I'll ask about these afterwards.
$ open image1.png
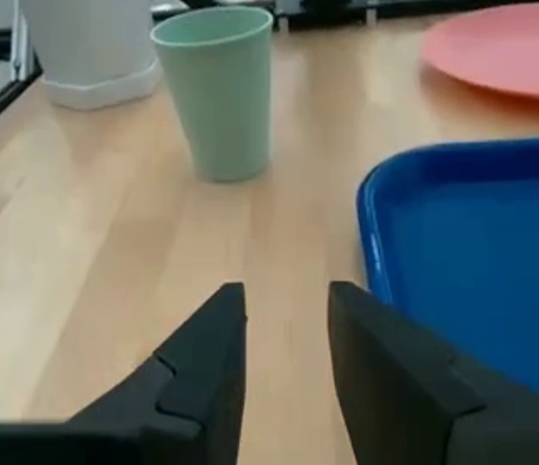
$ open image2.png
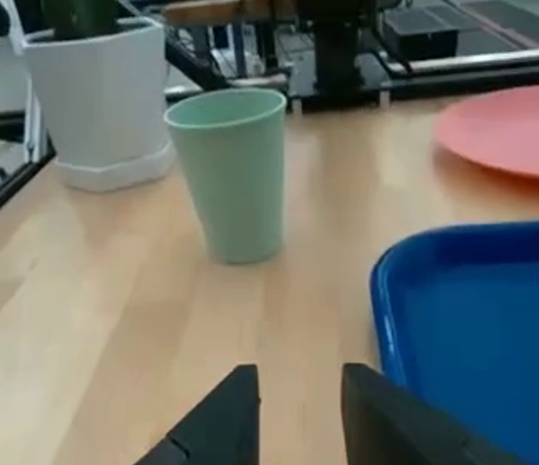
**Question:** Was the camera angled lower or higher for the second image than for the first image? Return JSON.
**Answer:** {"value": "higher"}

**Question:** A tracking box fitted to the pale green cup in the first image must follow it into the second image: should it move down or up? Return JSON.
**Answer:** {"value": "down"}

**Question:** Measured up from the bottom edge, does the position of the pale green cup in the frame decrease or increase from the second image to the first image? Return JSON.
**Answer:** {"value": "increase"}

